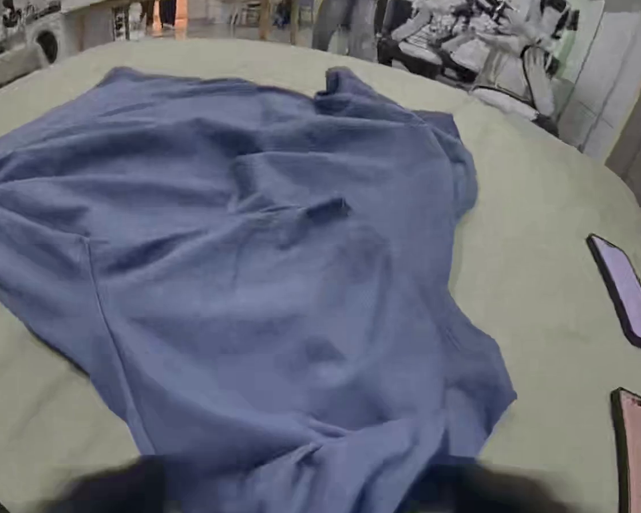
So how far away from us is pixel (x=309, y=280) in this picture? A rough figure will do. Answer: 0.19 m
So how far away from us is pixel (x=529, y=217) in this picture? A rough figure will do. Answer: 0.32 m
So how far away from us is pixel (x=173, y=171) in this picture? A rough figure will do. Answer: 0.25 m
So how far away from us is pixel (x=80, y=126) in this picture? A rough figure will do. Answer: 0.30 m
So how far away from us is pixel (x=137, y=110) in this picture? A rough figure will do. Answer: 0.36 m
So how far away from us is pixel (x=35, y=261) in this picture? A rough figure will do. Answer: 0.17 m
